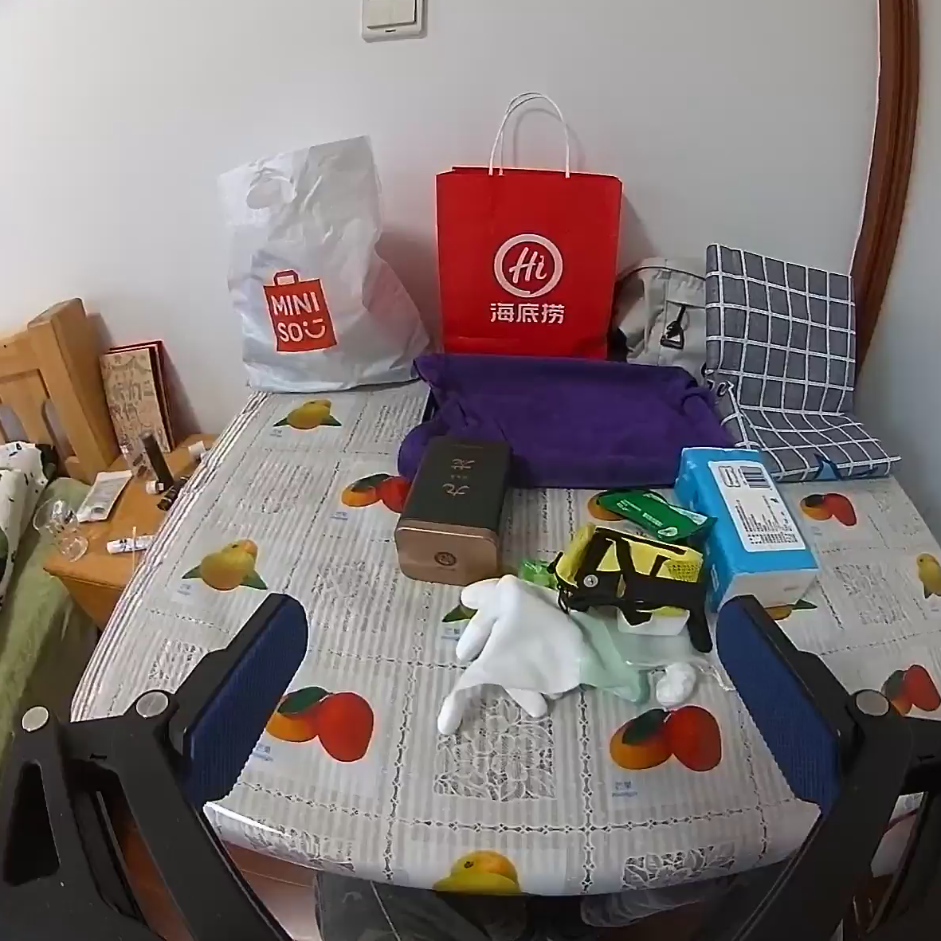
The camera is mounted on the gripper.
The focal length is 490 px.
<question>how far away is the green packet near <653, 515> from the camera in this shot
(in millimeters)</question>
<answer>428 millimeters.</answer>
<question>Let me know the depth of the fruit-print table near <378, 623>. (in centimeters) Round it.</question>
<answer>Somewhere near 36 centimeters.</answer>
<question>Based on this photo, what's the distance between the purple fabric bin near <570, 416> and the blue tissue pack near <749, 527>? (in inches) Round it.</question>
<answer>Roughly 11 inches in a straight line.</answer>
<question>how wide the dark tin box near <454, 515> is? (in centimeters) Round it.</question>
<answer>It's about 8 centimeters across.</answer>
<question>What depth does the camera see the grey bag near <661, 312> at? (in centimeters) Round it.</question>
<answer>It's about 64 centimeters away.</answer>
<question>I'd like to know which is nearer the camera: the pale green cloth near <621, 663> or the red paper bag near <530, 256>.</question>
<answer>The pale green cloth, it seems.</answer>
